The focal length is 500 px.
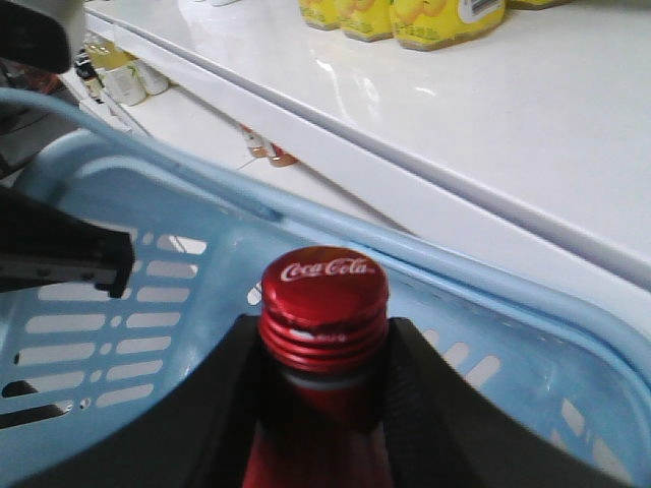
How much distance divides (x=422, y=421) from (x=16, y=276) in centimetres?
18.1

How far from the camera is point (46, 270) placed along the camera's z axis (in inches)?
7.85

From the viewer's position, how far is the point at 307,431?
0.096 m

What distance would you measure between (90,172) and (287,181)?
1.806ft

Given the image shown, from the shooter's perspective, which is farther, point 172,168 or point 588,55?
point 588,55

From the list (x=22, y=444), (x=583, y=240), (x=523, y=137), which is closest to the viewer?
(x=583, y=240)

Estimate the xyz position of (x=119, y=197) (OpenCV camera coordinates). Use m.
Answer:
(-0.111, -0.017, 0.275)

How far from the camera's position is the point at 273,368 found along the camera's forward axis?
9.0 cm

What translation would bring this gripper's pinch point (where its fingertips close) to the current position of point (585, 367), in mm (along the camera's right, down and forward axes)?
(87, 16, 47)

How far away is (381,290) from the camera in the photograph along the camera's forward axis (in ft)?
0.333

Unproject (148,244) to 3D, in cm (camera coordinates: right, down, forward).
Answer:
(-10.9, 1.0, 31.3)

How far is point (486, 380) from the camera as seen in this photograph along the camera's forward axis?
28.2 centimetres

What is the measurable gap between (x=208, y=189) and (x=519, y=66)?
0.185 metres

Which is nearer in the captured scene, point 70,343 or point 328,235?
point 328,235

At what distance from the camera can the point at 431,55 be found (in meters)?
0.320

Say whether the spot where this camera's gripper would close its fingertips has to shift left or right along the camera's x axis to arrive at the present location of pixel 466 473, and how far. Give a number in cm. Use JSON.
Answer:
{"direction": "right", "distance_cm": 1.7}

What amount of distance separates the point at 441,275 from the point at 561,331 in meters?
0.039

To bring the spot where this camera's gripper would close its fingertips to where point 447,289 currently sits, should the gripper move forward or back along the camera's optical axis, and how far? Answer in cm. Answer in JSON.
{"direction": "forward", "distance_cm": 3.7}

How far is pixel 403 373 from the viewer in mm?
89

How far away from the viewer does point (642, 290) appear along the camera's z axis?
155 millimetres

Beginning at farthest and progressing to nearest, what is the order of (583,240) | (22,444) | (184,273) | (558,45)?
(184,273) → (558,45) → (22,444) → (583,240)

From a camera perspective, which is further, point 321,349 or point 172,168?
point 172,168

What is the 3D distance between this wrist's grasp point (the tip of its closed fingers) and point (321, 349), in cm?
3.0

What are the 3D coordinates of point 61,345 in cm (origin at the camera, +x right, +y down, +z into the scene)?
(-14.9, 6.7, 28.9)

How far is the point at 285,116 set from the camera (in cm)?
32.9

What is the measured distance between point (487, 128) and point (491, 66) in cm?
6.7

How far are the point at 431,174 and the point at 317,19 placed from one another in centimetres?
24.1
